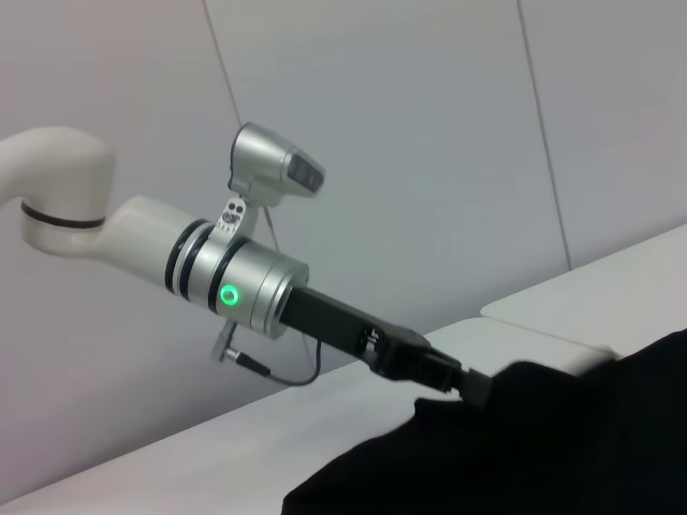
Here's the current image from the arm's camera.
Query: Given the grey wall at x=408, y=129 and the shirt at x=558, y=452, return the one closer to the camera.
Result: shirt
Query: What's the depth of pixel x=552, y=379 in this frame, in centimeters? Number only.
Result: 53.5
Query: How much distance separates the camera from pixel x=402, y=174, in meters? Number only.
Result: 0.834
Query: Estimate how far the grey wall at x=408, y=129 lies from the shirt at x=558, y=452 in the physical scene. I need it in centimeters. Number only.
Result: 47.4
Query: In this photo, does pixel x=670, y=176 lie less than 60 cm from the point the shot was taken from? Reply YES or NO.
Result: NO
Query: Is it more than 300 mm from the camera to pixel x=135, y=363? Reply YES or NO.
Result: YES
